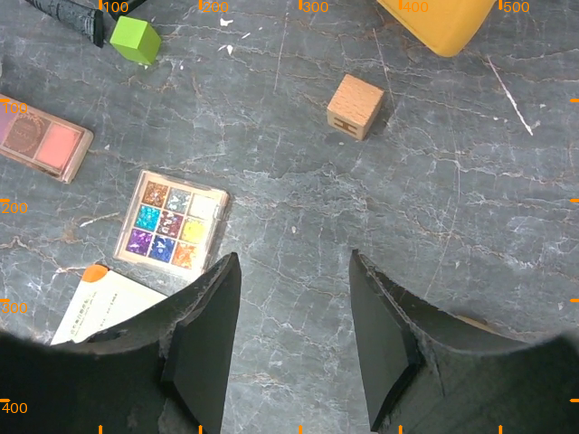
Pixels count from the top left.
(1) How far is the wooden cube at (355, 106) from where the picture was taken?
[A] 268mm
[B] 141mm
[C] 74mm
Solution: A
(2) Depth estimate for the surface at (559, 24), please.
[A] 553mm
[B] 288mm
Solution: B
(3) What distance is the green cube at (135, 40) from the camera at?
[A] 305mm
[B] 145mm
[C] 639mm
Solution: A
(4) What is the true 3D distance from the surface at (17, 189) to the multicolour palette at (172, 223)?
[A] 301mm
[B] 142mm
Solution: B
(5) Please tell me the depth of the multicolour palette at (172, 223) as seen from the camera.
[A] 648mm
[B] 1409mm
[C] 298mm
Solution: C
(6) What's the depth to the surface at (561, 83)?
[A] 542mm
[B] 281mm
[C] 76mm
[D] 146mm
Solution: B
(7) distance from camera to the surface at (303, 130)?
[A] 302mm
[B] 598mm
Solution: A
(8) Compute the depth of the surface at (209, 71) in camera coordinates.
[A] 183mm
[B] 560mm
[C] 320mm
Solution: C
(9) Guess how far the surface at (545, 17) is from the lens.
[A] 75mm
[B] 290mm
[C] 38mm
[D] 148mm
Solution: B
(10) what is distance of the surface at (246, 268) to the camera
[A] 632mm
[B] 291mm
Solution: B
